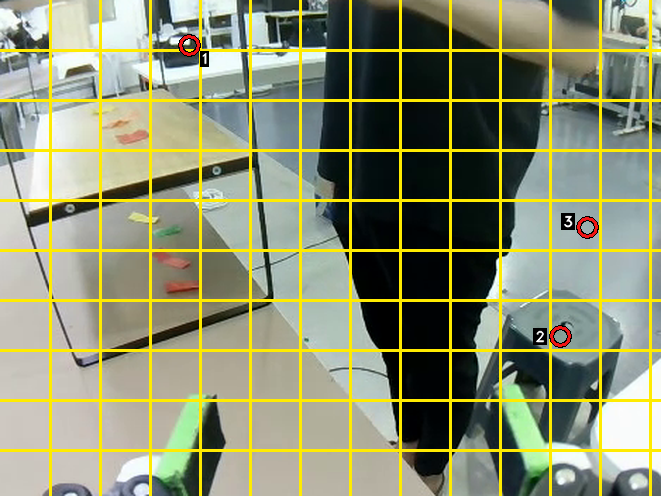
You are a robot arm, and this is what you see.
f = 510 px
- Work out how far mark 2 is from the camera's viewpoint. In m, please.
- Roughly 1.08m
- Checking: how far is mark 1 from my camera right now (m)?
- Roughly 1.92m
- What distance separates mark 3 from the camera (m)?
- Roughly 2.26m
